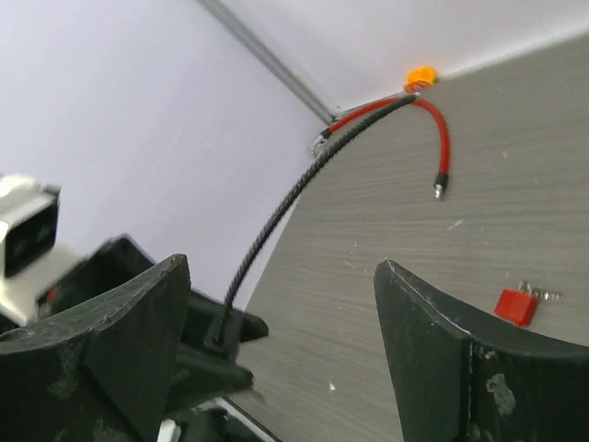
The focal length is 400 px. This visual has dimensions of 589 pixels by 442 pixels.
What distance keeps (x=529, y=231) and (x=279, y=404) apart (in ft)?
1.432

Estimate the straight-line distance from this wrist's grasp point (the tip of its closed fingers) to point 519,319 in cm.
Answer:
36.3

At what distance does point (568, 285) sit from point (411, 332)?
397 millimetres

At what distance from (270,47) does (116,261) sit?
2.697 feet

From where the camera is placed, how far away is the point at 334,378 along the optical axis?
22.35 inches

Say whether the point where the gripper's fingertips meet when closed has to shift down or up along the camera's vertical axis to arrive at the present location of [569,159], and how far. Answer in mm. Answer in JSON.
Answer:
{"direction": "up", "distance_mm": 92}

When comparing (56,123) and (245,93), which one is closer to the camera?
(56,123)

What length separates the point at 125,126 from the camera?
792 millimetres

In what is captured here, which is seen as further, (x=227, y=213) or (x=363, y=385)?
(x=227, y=213)

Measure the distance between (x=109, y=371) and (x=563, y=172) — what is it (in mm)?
546

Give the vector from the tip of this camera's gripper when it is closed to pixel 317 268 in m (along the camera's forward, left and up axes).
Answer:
(0.581, -0.048, -0.069)

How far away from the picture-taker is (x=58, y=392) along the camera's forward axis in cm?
6.4

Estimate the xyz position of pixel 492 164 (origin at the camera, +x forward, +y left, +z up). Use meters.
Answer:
(0.566, -0.281, 0.080)

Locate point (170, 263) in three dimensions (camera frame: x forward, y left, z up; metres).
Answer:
(0.132, 0.041, -0.014)

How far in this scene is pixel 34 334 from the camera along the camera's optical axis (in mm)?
76

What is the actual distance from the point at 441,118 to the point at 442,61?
164 millimetres

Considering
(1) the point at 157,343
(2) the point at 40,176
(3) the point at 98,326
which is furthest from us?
(2) the point at 40,176

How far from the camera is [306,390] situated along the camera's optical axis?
59.7cm

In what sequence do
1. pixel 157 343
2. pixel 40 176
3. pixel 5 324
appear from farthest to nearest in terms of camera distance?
pixel 40 176
pixel 5 324
pixel 157 343

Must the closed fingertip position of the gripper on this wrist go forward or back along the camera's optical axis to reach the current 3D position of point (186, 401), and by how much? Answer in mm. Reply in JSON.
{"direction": "forward", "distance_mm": 82}

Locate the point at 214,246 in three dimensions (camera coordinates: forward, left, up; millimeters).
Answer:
(903, 181, -58)

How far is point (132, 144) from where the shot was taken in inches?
31.47

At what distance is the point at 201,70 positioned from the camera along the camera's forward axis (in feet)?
2.925

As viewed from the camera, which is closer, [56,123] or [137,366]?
[137,366]

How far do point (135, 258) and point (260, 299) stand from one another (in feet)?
1.848

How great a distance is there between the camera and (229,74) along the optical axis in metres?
0.934

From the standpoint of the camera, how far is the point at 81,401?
0.236ft
